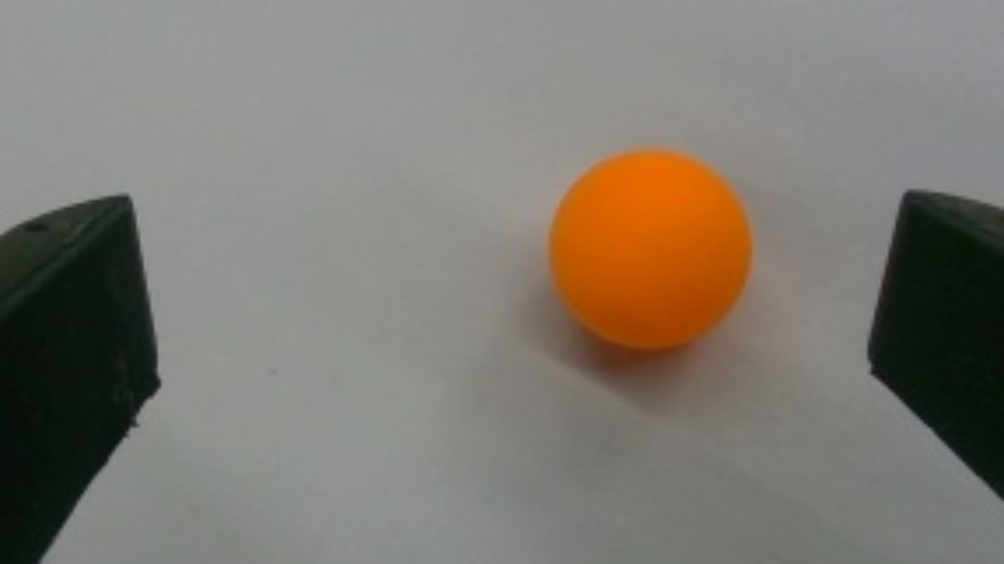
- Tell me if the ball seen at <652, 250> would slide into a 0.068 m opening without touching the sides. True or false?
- True.
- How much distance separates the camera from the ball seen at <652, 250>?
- 0.144 m or so.
